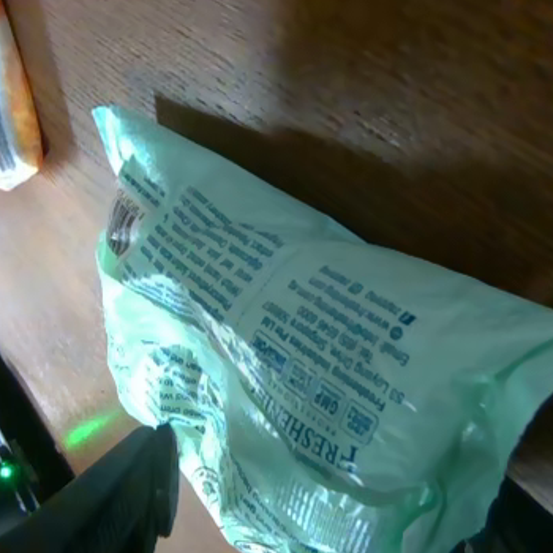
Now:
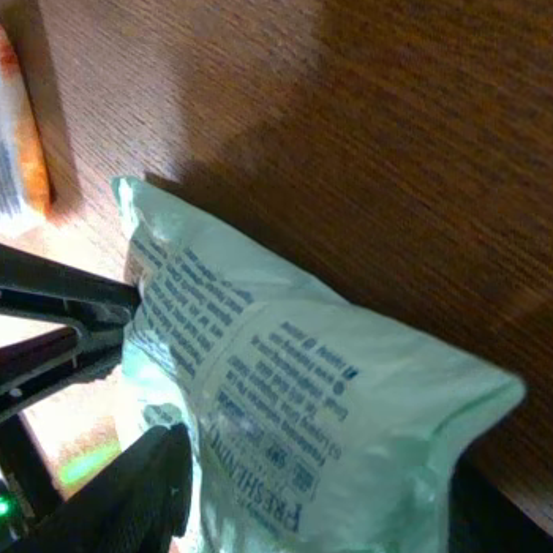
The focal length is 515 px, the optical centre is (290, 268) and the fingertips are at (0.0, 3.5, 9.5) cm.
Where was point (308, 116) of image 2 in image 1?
[314, 28]
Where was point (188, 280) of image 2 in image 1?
[199, 223]
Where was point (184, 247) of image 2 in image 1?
[186, 186]
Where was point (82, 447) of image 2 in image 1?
[84, 408]
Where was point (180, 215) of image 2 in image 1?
[177, 150]
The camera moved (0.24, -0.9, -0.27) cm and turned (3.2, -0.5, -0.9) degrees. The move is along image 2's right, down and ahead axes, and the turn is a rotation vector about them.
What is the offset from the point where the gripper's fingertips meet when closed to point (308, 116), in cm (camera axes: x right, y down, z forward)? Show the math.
Same point in image 1: (314, 28)
Lens distortion: small
Corrected for the turn = (314, 28) rotated by (-3.2, 0.5, 0.9) degrees = (321, 62)
Shift in y = 62 - 116 = -54 px
Pixels from centre = 62 - 268 = -206 px
Depth = (focal length * move down - pixels from centre * move ahead) / shift = (515 * (-0.9) - (-206) * (-0.27)) / (-54) = (-463.5 - 55.62) / (-54) = -519.12 / (-54) = 9.6 cm
Right of the camera = (x - centre x) * depth / focal length = (308 - 290) * 9.6 / 515 = 0.3 cm
Down from the camera = (y - centre y) * depth / focal length = (116 - 268) * 9.6 / 515 = -2.8 cm
From the fingertips = (right, down, depth) - fingertips = (0.3, -2.8, 9.6) - (0.0, 3.5, 9.5) = (0.3, -6.3, 0.1) cm
Would closing now pinch that exact spot? no
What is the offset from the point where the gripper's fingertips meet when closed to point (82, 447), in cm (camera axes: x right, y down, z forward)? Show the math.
Same point in image 1: (84, 408)
Lens distortion: small, but the point shifts too little to triangulate reliably
Depth by eye: about 30.0 cm
Right of the camera: about -12.2 cm
Down from the camera: about 10.6 cm
From the fingertips = (right, down, depth) - fingertips = (-12.2, 10.6, 30.0) - (0.0, 3.5, 9.5) = (-12.2, 7.1, 20.5) cm
Would closing now pinch that exact spot? no
